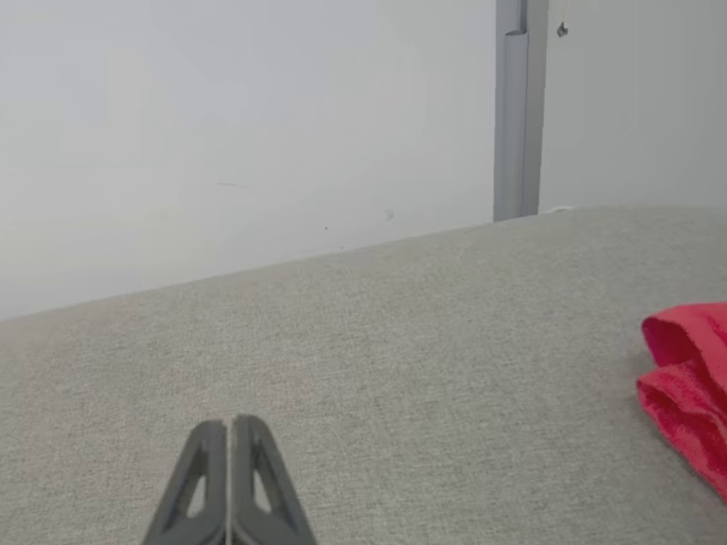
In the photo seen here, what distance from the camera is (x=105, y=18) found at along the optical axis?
516 millimetres

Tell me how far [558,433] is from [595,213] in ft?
0.831

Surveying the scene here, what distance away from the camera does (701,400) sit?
25.8 cm

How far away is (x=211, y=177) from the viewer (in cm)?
60.0

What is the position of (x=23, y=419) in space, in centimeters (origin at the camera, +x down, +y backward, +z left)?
(8.2, -30.2, 18.9)

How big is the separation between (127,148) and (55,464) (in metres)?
0.378

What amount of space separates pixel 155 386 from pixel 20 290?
1.256 feet

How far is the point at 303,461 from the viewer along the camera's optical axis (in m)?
0.261

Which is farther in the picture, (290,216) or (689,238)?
(290,216)

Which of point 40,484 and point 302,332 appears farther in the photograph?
point 302,332

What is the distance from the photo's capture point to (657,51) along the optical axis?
664 millimetres

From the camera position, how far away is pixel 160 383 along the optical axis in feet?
1.048

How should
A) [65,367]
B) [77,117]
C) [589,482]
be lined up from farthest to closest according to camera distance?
1. [77,117]
2. [65,367]
3. [589,482]

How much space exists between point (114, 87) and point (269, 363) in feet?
1.170

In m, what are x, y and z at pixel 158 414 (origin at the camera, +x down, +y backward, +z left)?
(0.074, -0.296, 0.105)

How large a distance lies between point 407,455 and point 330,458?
3.3cm

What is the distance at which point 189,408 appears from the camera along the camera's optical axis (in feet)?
0.975

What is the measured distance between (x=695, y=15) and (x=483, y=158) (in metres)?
0.223

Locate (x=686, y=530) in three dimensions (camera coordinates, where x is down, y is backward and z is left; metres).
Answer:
(0.091, -0.231, -0.111)

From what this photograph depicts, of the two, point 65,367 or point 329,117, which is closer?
point 65,367

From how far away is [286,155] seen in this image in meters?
0.609

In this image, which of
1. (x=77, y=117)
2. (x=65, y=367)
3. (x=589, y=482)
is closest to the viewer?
(x=589, y=482)

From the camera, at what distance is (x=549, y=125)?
0.671m
